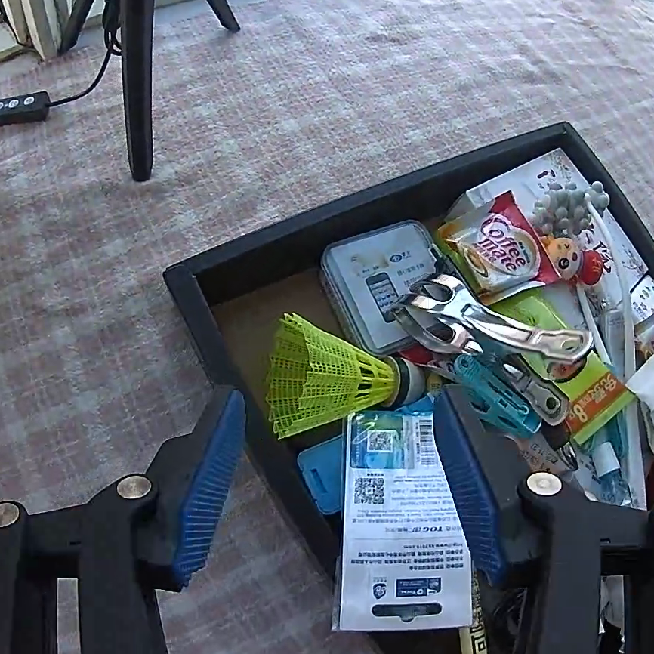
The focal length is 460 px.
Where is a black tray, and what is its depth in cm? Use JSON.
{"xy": [273, 245], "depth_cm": 23.0}
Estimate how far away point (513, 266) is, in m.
0.253
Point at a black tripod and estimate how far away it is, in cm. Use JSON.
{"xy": [137, 11], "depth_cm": 21.1}
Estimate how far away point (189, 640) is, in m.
0.175
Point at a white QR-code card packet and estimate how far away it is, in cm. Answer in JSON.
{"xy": [401, 517], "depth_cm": 17.8}
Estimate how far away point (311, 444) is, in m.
0.226
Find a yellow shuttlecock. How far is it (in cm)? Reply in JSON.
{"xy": [325, 377], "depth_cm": 19.8}
